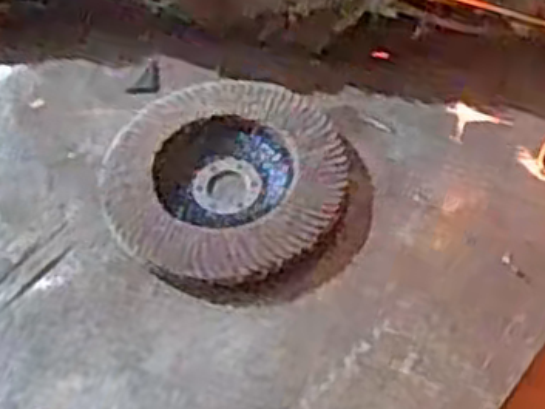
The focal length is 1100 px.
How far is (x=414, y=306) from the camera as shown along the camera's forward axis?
0.423 meters

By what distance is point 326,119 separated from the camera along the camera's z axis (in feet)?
1.555

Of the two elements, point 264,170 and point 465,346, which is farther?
point 264,170

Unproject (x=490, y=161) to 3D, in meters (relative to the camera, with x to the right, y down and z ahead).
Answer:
(0.092, -0.018, 0.456)

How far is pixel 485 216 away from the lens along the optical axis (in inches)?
17.44

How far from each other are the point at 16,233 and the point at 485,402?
200mm

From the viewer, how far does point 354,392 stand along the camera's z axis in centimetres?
40.5

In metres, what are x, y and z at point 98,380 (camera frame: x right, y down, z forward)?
(-0.064, 0.066, 0.419)

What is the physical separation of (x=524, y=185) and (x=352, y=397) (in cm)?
11.7

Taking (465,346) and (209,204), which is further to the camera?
(209,204)

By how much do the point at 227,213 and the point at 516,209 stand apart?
0.388 feet

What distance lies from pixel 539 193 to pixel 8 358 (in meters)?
0.218

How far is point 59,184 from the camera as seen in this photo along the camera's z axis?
1.545ft

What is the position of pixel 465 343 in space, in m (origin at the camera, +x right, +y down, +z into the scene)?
(0.073, 0.053, 0.411)

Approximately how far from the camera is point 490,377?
0.403 meters

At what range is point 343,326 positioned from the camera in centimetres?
42.0

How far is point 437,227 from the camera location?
0.442 meters

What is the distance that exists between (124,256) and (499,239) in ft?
0.492

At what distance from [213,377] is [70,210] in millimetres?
99

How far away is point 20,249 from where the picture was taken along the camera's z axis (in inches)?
17.93

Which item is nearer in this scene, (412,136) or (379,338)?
(379,338)
